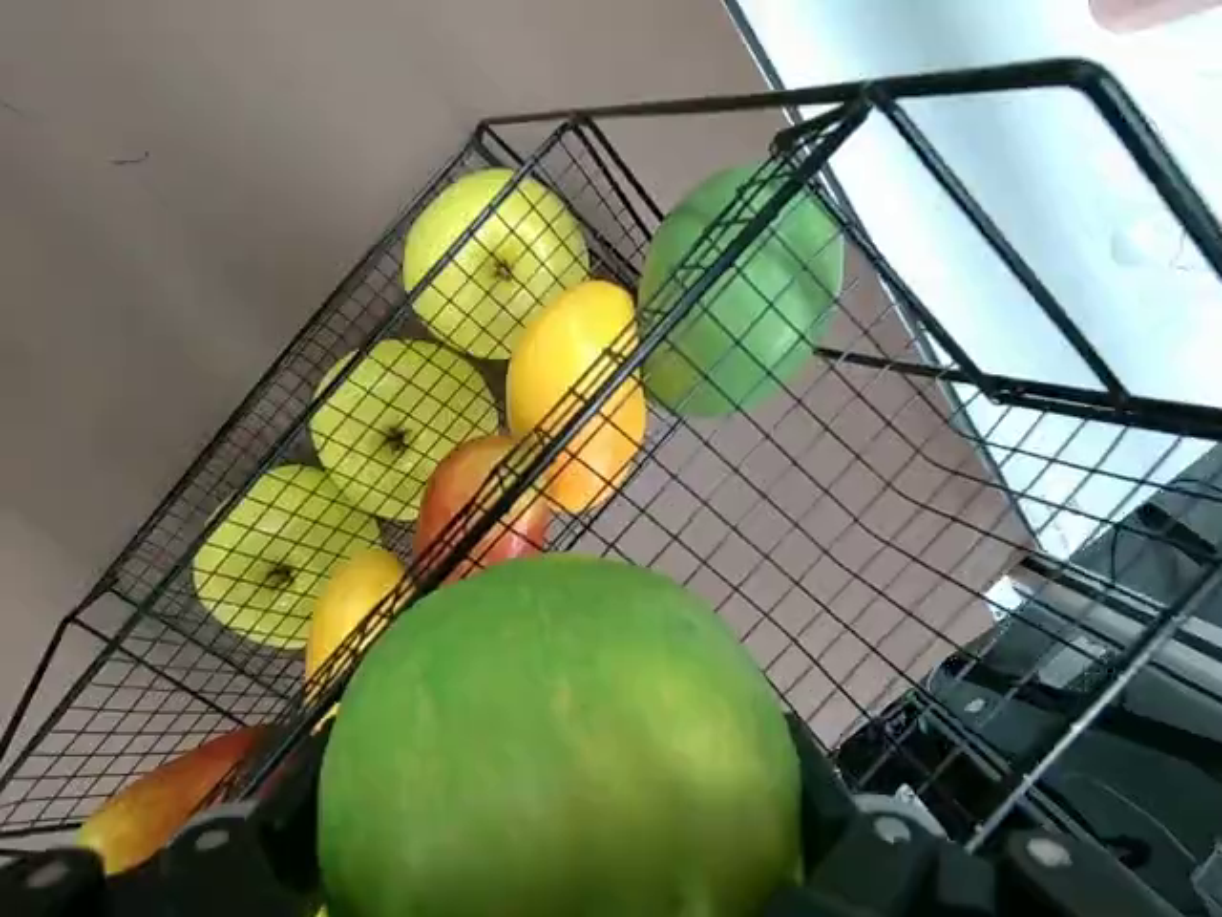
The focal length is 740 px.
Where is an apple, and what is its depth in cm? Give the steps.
Position in the image: (405, 411)
Edges: (339, 489), (462, 357)
Span in the image = sqrt((462 - 339)^2 + (489 - 357)^2) = 180 px
Real span ≈ 10.5 cm
Distance = focal length * real span / span in the image = 740 * 10.5 / 180 = 43.2 cm
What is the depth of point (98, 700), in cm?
51.8
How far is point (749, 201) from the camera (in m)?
0.189
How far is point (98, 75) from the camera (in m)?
0.442
